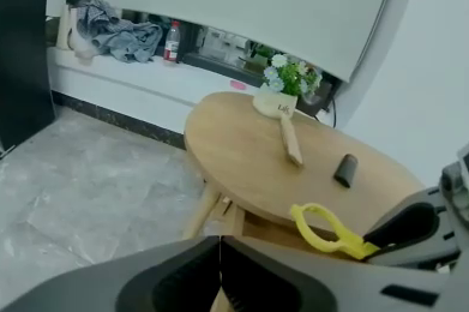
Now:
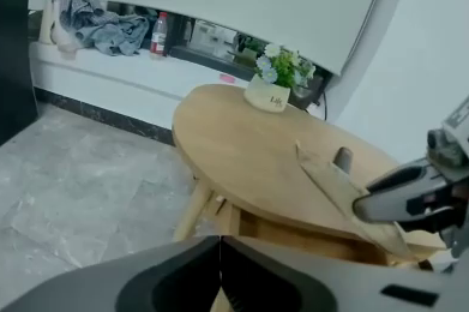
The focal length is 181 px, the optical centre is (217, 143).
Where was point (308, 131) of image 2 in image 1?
[315, 137]
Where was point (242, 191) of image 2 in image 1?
[248, 194]
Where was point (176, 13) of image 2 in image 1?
[189, 22]
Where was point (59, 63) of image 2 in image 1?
[76, 68]
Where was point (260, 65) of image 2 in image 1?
[268, 75]
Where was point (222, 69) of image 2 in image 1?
[233, 75]
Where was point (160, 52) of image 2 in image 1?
[173, 59]
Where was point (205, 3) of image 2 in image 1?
[215, 10]
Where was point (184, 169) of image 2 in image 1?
[194, 173]
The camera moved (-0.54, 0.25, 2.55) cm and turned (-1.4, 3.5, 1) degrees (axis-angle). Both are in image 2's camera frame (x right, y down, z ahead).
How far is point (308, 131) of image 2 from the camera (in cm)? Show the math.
Same point in image 1: (315, 137)
Lens distortion: too large to triangulate
Depth ≈ 47.7 cm
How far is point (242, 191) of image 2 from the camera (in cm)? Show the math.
Same point in image 1: (248, 194)
Lens distortion: small
Corrected for the turn = (248, 194) rotated by (1.4, -3.5, -1) degrees = (237, 188)
Shift in x = 237 − 242 = -5 px, too small to triangulate
Depth ≈ 22.5 cm
